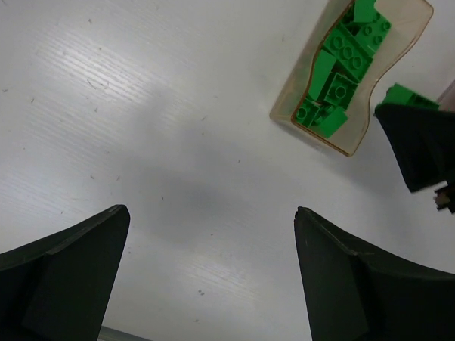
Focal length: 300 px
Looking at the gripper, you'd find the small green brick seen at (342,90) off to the right in this shot.
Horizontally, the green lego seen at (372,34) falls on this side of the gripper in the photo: right
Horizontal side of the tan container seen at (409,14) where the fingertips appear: left
